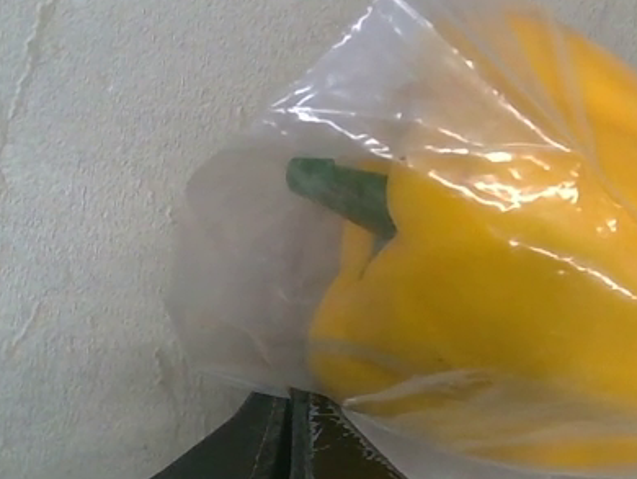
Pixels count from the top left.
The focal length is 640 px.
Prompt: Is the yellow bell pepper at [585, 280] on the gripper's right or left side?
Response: right

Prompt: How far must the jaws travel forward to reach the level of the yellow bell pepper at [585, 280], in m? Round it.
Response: 0.01 meters

